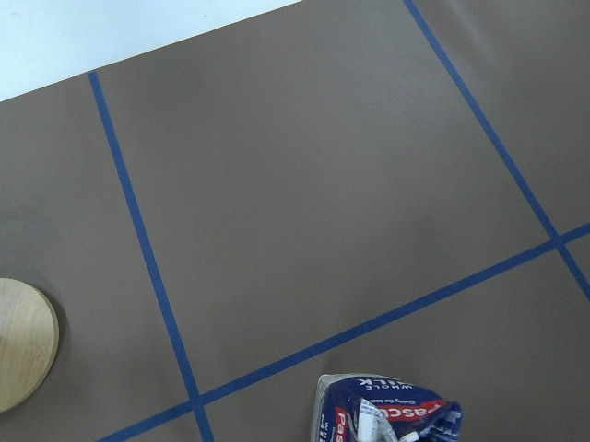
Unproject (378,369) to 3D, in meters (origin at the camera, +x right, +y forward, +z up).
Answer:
(0.079, 0.411, -0.140)

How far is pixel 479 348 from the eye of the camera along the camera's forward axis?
417 millimetres

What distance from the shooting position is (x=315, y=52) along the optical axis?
52.0cm

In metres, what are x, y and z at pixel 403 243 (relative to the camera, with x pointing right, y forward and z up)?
(0.113, 0.448, -0.021)

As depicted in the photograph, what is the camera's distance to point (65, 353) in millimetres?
414

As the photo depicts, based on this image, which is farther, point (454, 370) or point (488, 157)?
point (488, 157)

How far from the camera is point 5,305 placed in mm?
416

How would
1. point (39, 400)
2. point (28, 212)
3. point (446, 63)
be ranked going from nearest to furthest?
1. point (39, 400)
2. point (28, 212)
3. point (446, 63)

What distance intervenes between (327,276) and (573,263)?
0.839ft

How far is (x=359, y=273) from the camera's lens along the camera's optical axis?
439mm

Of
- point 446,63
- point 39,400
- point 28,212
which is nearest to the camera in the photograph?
point 39,400

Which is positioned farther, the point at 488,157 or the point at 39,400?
the point at 488,157

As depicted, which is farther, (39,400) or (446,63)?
(446,63)

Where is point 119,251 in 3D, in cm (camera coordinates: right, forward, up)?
(-18.2, 44.5, -2.9)

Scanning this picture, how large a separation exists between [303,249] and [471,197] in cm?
19.1

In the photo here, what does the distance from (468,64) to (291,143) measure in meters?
0.237

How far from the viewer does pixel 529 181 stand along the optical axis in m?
0.470

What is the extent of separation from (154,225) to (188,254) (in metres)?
0.050

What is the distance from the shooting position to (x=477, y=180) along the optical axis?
47.1cm

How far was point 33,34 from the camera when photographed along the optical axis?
52.6cm

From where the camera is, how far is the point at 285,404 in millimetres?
401

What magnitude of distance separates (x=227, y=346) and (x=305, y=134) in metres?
0.244

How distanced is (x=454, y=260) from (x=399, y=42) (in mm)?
275
